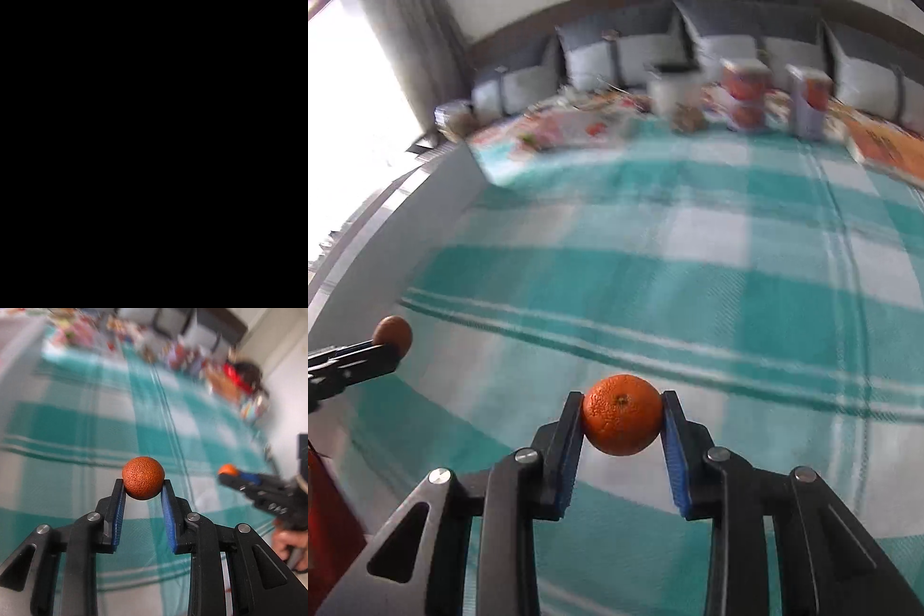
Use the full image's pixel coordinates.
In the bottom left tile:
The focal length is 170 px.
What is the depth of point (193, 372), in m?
0.578
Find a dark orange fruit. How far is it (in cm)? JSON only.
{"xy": [143, 481], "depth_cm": 11.4}
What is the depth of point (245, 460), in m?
0.431
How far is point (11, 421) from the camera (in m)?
0.201
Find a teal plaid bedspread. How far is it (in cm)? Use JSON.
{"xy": [78, 421], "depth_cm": 26.1}
